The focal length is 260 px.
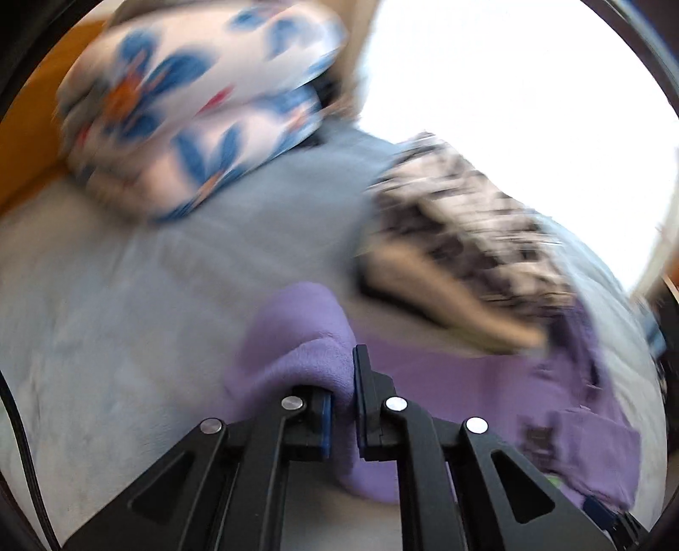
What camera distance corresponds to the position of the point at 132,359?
0.198 m

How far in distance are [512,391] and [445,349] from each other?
0.105 metres

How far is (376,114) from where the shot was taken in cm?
105.5

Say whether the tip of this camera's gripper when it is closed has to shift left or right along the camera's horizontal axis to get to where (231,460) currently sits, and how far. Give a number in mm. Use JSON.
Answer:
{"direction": "left", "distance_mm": 31}

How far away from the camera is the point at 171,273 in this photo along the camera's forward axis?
0.961ft

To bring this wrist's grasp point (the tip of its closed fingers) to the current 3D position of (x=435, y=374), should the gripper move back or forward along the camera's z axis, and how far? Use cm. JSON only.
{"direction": "forward", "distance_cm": 13.2}

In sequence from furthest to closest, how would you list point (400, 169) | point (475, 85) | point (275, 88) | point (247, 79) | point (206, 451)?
point (475, 85) > point (275, 88) > point (247, 79) > point (400, 169) > point (206, 451)

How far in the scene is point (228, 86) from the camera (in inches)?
12.37

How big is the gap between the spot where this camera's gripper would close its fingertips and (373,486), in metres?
0.108

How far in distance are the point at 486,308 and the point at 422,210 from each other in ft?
0.487

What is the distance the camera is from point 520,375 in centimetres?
26.7

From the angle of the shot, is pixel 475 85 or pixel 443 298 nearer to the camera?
pixel 443 298

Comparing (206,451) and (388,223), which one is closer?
(206,451)

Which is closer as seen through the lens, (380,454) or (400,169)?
(380,454)

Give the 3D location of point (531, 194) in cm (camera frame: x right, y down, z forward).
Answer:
(89.4, -44.0, 91.2)

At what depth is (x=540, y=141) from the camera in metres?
0.754

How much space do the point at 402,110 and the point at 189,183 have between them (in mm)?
1084

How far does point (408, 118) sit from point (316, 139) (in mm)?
585

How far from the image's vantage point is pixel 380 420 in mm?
71

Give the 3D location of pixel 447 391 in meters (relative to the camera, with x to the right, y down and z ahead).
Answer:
(0.115, 0.107, 0.246)

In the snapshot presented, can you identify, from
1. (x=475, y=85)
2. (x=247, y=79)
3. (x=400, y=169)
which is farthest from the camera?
(x=475, y=85)

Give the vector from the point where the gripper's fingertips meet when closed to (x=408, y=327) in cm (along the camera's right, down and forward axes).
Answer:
(8.6, 1.1, 17.9)

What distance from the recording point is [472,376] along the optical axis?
0.264 metres

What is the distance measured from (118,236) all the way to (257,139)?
1.096ft

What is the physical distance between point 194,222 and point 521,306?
49.6 cm

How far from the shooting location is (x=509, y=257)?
0.248m

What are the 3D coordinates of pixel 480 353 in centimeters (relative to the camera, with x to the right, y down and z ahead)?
(18.3, 8.2, 29.7)
